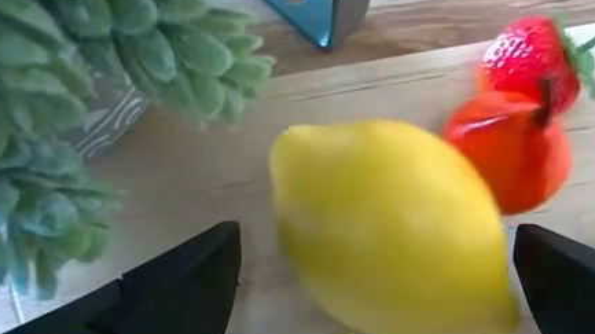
To aim the arm at the yellow lemon at (x=392, y=235), jog it 0.1 centimeters to the right and 1.2 centimeters up.
To aim the arm at the strawberry at (x=532, y=52), jog it 4.3 centimeters to the right and 4.3 centimeters up.
The axial distance from the jaws to the strawberry at (x=532, y=52) is 2.8 centimeters.
